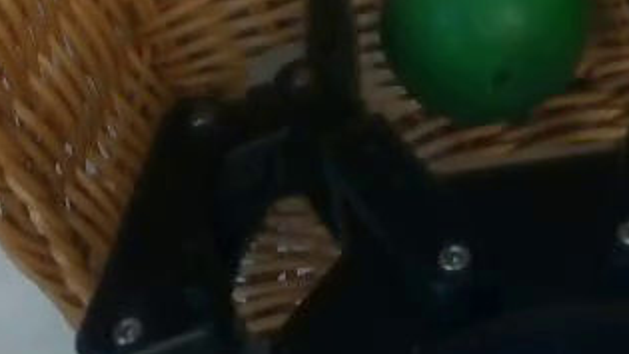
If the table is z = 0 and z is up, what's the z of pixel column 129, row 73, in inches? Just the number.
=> 0.7
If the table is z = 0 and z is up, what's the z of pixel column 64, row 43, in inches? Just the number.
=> 1.2
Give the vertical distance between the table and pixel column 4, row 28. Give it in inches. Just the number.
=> 1.7
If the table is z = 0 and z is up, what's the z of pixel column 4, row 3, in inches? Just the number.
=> 1.6
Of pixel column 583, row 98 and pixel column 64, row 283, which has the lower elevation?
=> pixel column 583, row 98
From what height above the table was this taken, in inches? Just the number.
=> 10.6
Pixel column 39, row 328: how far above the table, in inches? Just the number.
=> 0.0
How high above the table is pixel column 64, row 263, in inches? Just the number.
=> 2.4
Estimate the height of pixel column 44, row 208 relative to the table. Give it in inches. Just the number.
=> 2.3
